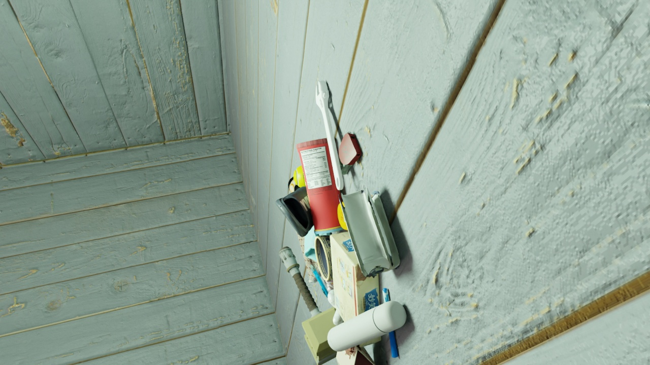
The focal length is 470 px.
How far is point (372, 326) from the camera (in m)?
0.889
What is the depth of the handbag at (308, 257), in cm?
142.2
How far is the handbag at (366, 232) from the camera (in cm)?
87.9
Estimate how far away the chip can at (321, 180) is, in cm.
109.1
